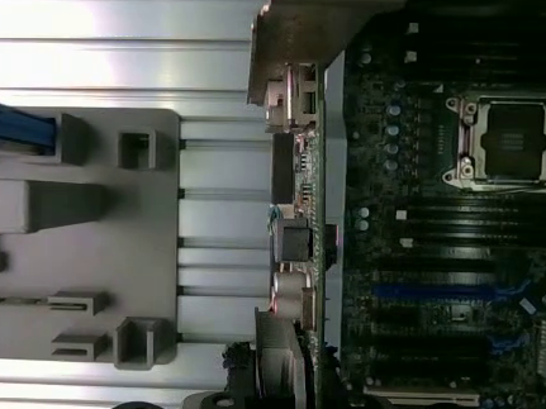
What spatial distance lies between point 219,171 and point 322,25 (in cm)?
30.6

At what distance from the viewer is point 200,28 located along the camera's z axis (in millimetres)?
397

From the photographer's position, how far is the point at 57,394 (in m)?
0.405

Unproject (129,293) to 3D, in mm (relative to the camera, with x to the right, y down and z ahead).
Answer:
(-117, 72, 399)

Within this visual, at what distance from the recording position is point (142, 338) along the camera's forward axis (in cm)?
38.1

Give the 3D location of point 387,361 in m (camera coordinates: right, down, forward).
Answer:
(0.089, 0.123, 0.390)

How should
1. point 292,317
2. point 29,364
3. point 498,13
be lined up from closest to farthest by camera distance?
point 292,317, point 498,13, point 29,364

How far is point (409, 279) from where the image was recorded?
1.265 ft

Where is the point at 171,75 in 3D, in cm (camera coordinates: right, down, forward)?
(-8.1, -10.3, 39.8)

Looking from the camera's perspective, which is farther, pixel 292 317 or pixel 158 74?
pixel 158 74

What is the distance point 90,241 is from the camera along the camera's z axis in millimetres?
398

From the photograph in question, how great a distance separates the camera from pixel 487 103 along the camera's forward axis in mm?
379

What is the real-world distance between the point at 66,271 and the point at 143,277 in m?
0.064

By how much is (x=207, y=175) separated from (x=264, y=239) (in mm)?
69

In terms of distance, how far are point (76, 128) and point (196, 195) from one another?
106 mm

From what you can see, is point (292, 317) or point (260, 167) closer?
point (292, 317)

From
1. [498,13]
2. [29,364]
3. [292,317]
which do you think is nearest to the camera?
[292,317]

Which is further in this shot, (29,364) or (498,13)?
(29,364)

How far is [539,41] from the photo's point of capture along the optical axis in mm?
380

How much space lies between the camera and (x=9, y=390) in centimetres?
40.6

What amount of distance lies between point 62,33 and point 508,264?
0.396 m

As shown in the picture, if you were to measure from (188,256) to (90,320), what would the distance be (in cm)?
9.6

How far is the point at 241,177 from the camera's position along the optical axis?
401 mm
